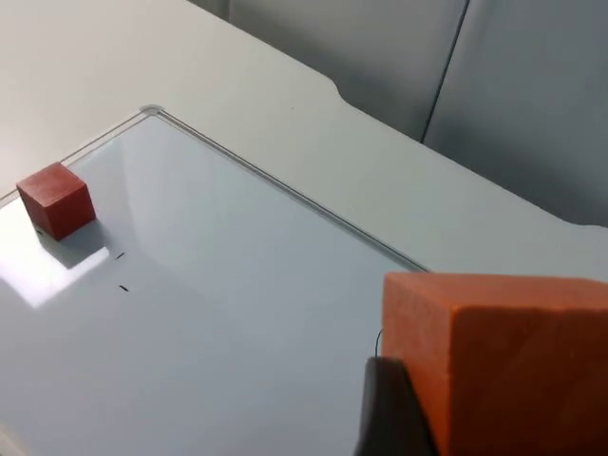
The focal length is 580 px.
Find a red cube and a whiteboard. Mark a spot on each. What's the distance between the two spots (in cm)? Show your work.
Red cube: pixel (55, 197), depth: about 57.1 cm
Whiteboard: pixel (203, 322), depth: about 55.9 cm
Offset in the image plane: about 19.0 cm
Depth offset = 57.1 - 55.9 = 1.2 cm
Straight-line distance = sqrt(offset in the image plane^2 + depth offset^2) = sqrt(19.0^2 + 1.2^2) = 19.0 cm
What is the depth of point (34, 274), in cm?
57.3
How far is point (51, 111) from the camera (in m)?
0.734
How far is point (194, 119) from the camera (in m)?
0.758
